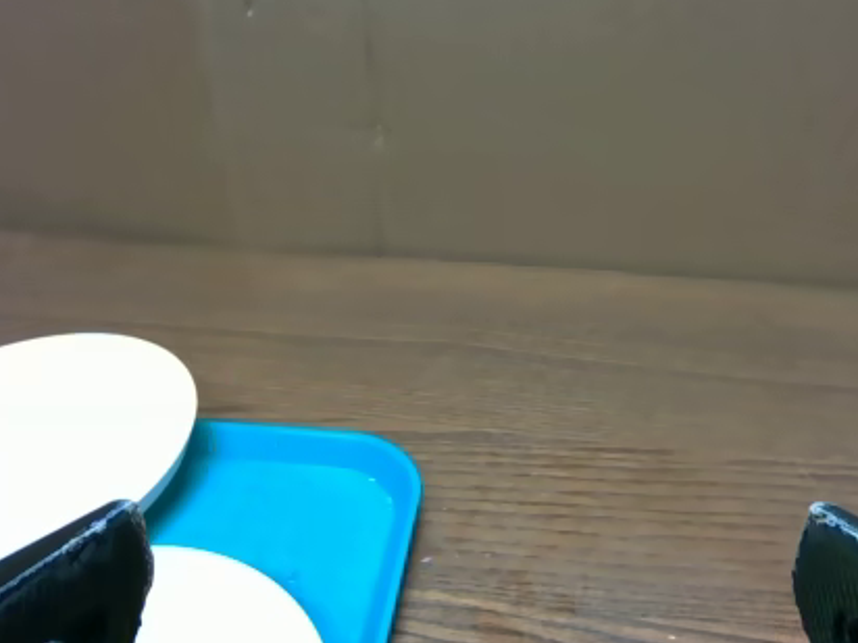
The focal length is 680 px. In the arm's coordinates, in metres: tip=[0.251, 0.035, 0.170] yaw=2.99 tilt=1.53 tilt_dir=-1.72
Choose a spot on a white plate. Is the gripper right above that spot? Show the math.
White plate: at (38, 431)
Spot straight below the gripper: below the picture
Offset right in the picture ≈ -0.244 m
Offset up in the picture ≈ 0.232 m
Picture right, in the arm's axes = (cos(yaw), sin(yaw)) = (cos(2.99), sin(2.99)) = (-0.989, 0.151)
Picture up, in the arm's axes = (-sin(yaw), cos(yaw)) = (-0.151, -0.989)
Move = offset right × picture right + offset up × picture up = -0.244 × (-0.989, 0.151) + 0.232 × (-0.151, -0.989) = (0.206, -0.266) m
Target = tip + move = (0.251, 0.035) + (0.206, -0.266) = (0.457, -0.231) m
Length of the move = √(0.206² + (-0.266)²) = 0.336 m
Lined up (within 0.02 m)? 0.336 ≥ 0.02, so no
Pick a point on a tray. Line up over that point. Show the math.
Tray: at (288, 498)
Spot straight below the gripper: below the picture
Offset right in the picture ≈ -0.094 m
Offset up in the picture ≈ 0.195 m
Picture right, in the arm's axes = (cos(yaw), sin(yaw)) = (cos(2.99), sin(2.99)) = (-0.989, 0.151)
Picture up, in the arm's axes = (-sin(yaw), cos(yaw)) = (-0.151, -0.989)
Move = offset right × picture right + offset up × picture up = -0.094 × (-0.989, 0.151) + 0.195 × (-0.151, -0.989) = (0.064, -0.207) m
Target = tip + move = (0.251, 0.035) + (0.064, -0.207) = (0.315, -0.172) m
Length of the move = √(0.064² + (-0.207)²) = 0.217 m
Lined up already (within 0.02 m)? 0.217 ≥ 0.02, so no
